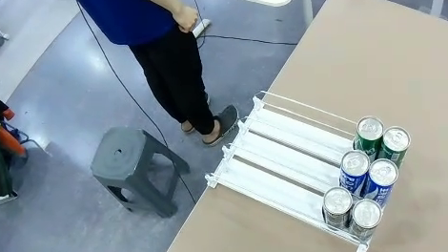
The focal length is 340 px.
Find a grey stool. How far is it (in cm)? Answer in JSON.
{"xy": [126, 151], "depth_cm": 145.3}
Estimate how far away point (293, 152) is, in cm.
77.1
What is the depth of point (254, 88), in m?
1.99
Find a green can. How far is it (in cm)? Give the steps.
Pixel: (369, 129)
Endpoints: (355, 136), (381, 141)
Apparent size = √((381 − 355)² + (141 − 136)²) = 26 px
Physical size ≈ 4.8 cm
Depth = focal length × physical size ÷ apparent size = 340 × 4.8 ÷ 26 = 62.8 cm
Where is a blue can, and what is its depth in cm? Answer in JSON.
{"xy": [382, 178], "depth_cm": 56.1}
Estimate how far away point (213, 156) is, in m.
1.86
